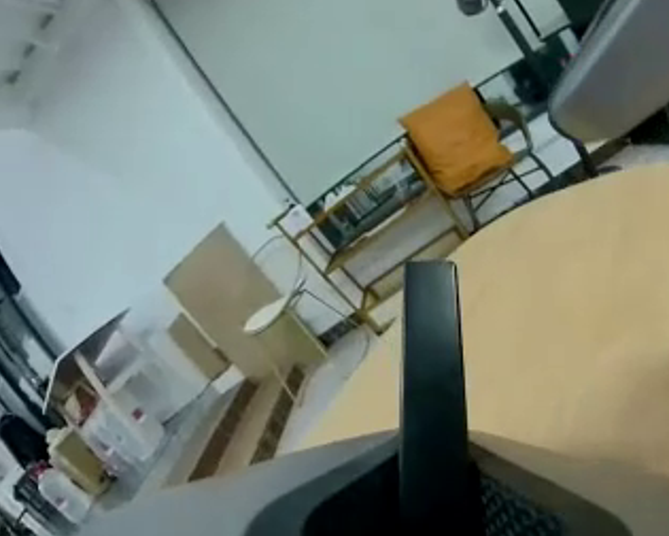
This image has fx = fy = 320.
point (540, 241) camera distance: 0.4 metres
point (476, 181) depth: 1.3 metres
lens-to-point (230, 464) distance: 1.4 metres
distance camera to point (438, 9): 1.5 metres
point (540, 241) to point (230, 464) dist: 1.6 metres
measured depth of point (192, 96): 1.7 metres
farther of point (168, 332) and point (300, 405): point (168, 332)
